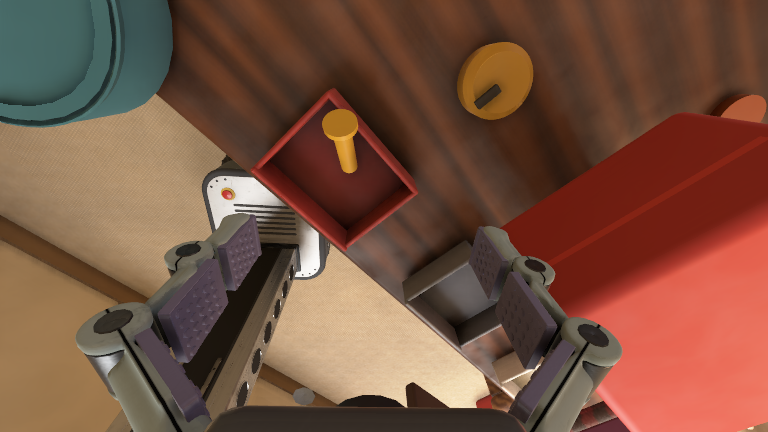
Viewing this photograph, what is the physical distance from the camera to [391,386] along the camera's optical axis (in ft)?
6.370

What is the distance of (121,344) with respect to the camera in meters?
0.069

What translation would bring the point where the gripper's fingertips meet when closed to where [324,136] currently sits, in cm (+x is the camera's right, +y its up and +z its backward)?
(-5.0, 8.8, -13.0)

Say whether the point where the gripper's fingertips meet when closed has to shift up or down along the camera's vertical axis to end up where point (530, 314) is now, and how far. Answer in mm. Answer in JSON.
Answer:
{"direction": "down", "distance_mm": 21}

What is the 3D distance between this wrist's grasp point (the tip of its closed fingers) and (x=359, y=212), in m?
0.172

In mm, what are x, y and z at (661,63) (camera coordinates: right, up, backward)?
(256, 140, -257)

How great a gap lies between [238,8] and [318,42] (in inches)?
2.62

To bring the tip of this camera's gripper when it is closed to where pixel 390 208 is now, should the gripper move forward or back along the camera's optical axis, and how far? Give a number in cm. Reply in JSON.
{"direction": "forward", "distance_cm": 13.8}

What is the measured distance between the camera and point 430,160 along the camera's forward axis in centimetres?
29.3

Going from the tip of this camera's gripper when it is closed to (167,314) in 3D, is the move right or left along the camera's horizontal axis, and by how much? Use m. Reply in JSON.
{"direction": "left", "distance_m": 0.053}

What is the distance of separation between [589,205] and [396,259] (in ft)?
0.687

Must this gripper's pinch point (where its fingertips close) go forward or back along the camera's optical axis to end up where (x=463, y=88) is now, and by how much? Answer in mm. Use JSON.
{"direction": "forward", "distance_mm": 100}

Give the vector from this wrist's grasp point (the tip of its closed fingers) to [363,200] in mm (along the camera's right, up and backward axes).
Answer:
(-15, 28, -163)

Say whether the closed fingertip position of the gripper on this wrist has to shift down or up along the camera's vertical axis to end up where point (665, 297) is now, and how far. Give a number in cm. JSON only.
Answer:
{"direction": "down", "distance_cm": 3.6}

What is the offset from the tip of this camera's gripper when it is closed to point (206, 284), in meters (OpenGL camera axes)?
(-0.052, -0.012, 0.045)

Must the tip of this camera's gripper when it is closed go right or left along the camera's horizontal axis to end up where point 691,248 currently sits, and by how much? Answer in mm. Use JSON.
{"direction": "right", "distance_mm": 173}

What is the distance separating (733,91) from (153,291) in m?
2.029

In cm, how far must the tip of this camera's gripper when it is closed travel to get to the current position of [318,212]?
16.4

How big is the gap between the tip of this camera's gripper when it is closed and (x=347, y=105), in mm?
156

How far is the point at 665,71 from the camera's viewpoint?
10.24 inches
